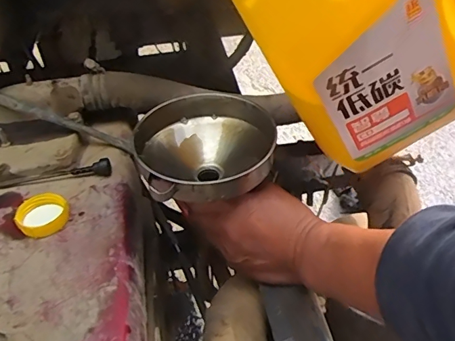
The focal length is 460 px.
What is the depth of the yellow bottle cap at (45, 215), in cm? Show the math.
Opposite edges: (14, 216), (69, 216)
Actual span ≈ 5.4 cm
Span in the image = 69 - 14 = 55 px
Depth = focal length × actual span / span in the image = 460 × 5.4 / 55 = 45.2 cm
